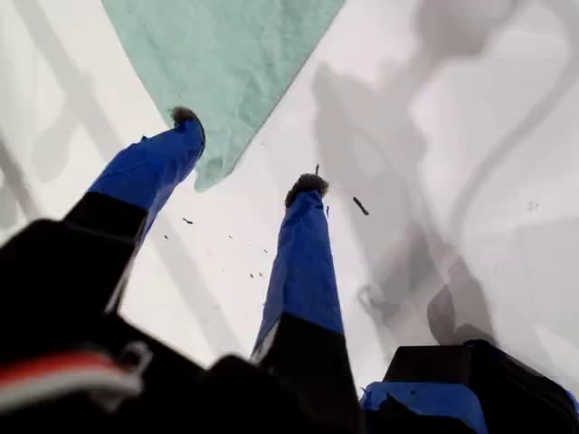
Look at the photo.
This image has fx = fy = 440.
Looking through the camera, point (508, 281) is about 27.3 cm away.
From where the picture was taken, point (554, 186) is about 25.0 cm away.
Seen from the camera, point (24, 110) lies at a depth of 44.0 cm.
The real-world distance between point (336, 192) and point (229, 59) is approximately 12.7 cm.
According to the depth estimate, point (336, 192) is 31.3 cm from the camera.
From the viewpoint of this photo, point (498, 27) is 24.8 cm away.
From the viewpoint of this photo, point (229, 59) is 32.9 cm away.
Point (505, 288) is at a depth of 27.5 cm.
